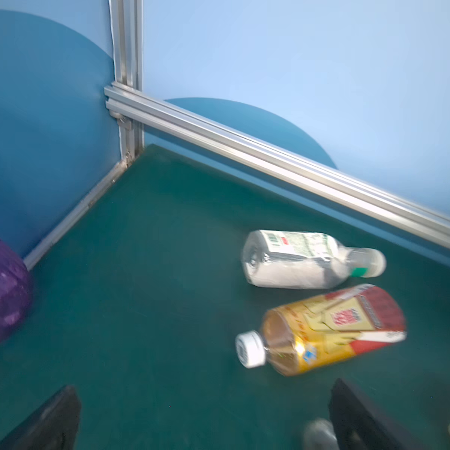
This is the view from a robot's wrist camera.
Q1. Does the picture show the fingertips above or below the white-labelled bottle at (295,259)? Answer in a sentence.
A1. In the picture, the fingertips are below the white-labelled bottle at (295,259).

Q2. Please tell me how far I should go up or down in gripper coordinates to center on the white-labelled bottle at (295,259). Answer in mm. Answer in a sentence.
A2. You'd move 62 millimeters down.

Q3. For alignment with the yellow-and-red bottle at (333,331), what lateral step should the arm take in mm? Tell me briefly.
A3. From here, 134 millimeters right.

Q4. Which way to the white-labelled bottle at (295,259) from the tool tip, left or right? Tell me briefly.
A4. Should be right.

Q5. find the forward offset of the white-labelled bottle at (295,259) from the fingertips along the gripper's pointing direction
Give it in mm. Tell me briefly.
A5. Something like 200 millimeters.

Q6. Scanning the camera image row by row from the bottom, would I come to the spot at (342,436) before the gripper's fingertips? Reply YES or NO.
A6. YES.

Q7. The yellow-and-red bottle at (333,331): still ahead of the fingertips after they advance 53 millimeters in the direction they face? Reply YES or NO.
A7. YES.

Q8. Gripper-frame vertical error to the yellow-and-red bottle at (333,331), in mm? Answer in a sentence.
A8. Go 95 millimeters down.

